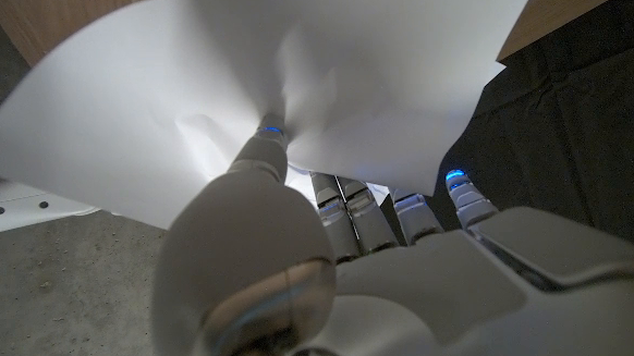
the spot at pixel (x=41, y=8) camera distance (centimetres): 24.1
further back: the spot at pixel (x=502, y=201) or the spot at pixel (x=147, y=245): spot at pixel (x=147, y=245)
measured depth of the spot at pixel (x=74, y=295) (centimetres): 63.8
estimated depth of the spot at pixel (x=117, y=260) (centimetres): 69.9
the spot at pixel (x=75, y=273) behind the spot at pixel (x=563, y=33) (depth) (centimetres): 16.4
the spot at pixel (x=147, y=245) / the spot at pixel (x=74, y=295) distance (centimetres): 18.5
